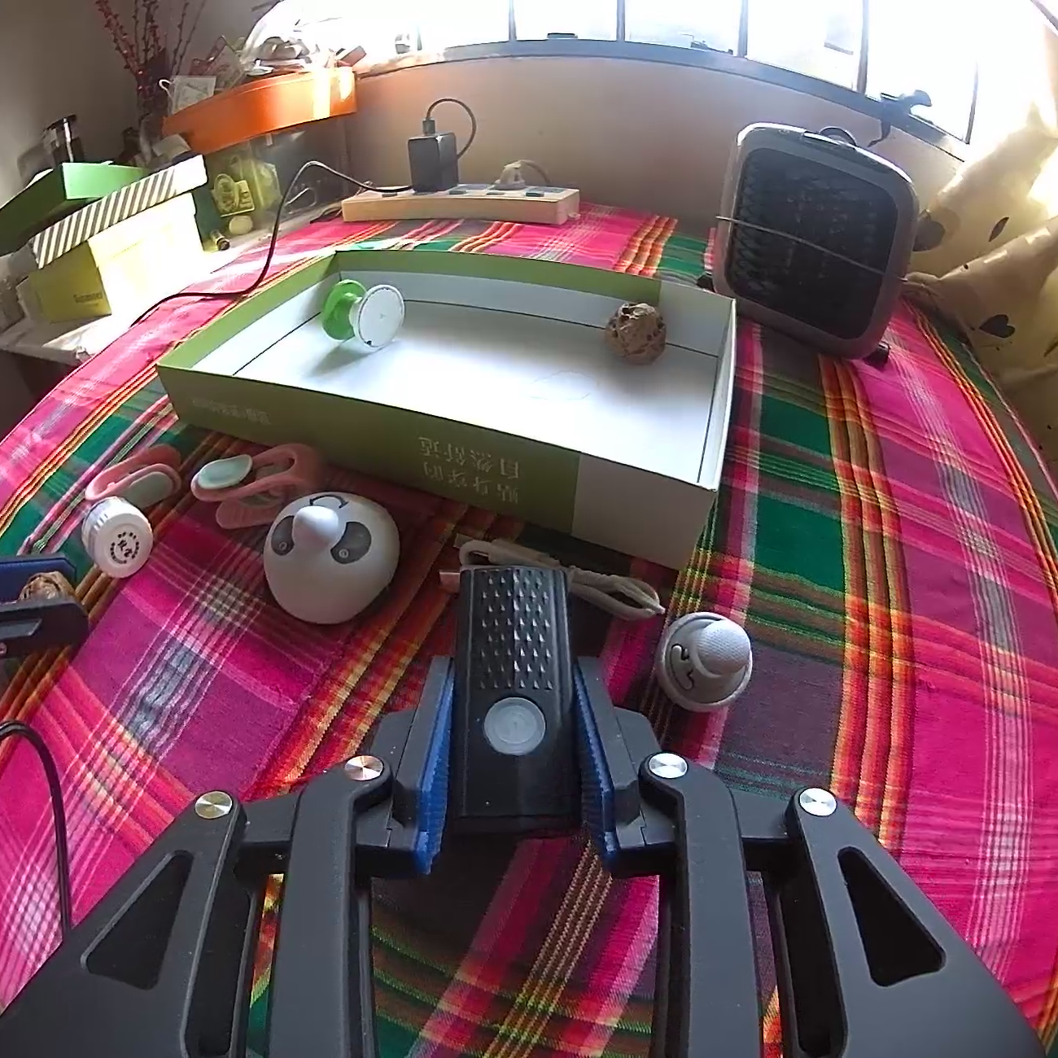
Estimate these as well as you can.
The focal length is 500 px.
Q1. If the round button at [513, 721] and the grey space heater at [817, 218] swapped places, which one would move leftward in the picture, the round button at [513, 721] or the grey space heater?
A1. The grey space heater

Q2. Relative to the grey space heater, does the round button at [513, 721] belong to the background or the foreground of the shot?
A2. The foreground

Q3. Is the grey space heater less or more of a hazard to an arm working on the right side of the view than to one on the left?
A3. More

Q4. If the round button at [513, 721] were perfectly sharp in this shot, would any blur on the grey space heater come from it being behind the focus or in front of the focus?
A4. Behind the focus

